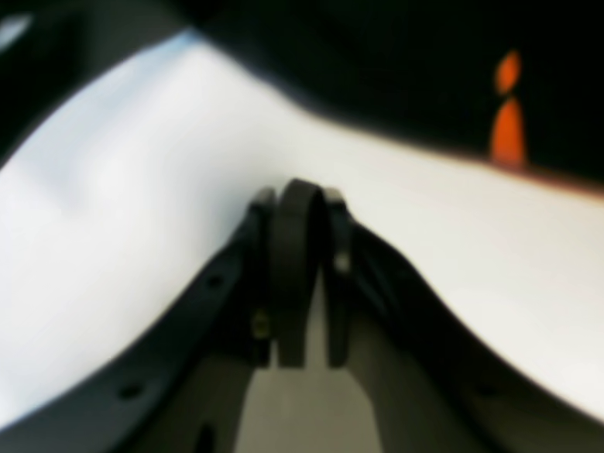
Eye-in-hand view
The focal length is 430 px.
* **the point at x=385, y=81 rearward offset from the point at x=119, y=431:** 4.4 inches
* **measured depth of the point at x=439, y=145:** 6.4 inches
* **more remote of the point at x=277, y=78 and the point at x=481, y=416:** the point at x=277, y=78
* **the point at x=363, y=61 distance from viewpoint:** 6.3 inches
